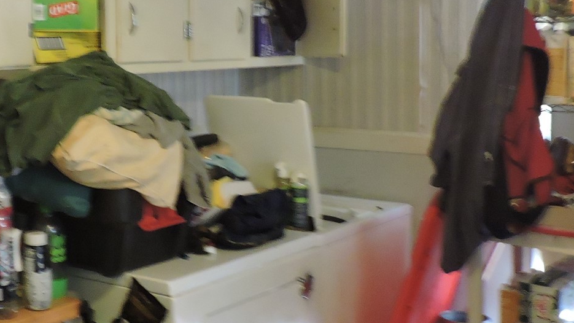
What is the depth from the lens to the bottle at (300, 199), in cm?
290.2
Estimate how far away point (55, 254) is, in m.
2.27
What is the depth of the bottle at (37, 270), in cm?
227.9
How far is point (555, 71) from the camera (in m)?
2.65
